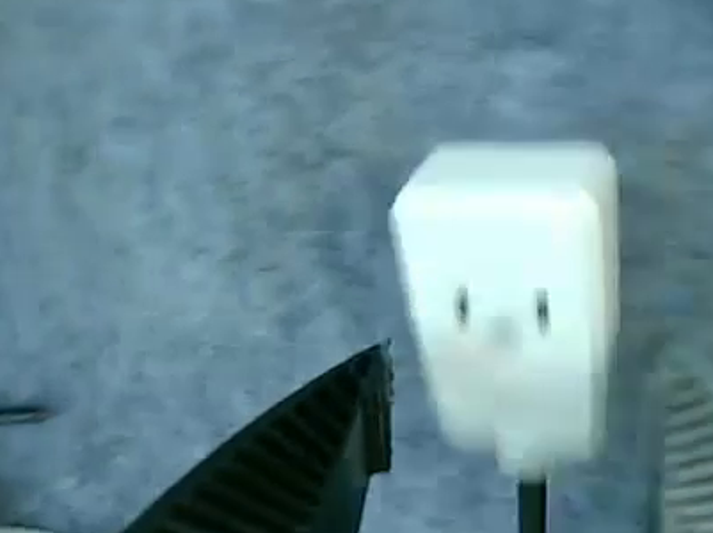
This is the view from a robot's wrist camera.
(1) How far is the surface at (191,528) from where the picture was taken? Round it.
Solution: approx. 4 inches
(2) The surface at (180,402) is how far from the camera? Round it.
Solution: approx. 7 inches
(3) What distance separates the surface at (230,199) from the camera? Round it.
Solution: approx. 6 inches
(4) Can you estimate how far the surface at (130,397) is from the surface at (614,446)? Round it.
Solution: approx. 4 inches
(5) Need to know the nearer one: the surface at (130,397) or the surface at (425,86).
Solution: the surface at (425,86)
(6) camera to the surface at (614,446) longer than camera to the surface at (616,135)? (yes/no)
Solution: yes
